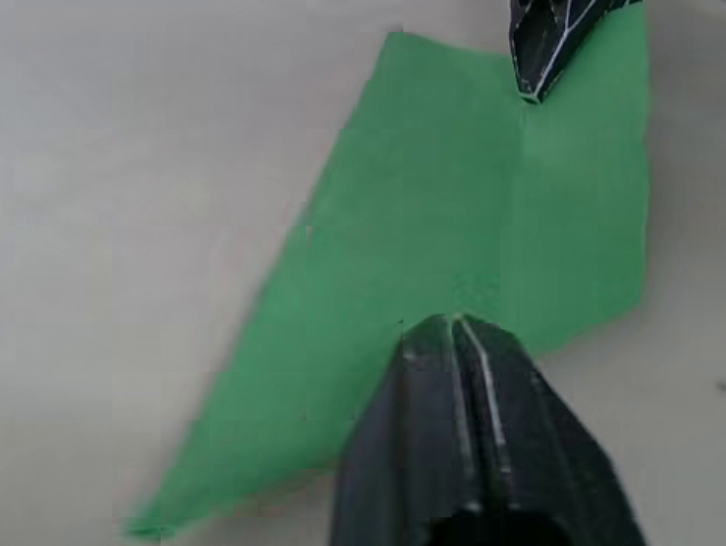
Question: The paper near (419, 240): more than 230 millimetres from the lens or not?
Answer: No

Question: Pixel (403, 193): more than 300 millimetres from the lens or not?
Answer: No

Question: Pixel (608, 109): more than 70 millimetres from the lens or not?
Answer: Yes

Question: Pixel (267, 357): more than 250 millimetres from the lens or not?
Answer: No

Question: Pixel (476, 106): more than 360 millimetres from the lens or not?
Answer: No

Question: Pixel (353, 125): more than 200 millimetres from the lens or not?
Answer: No

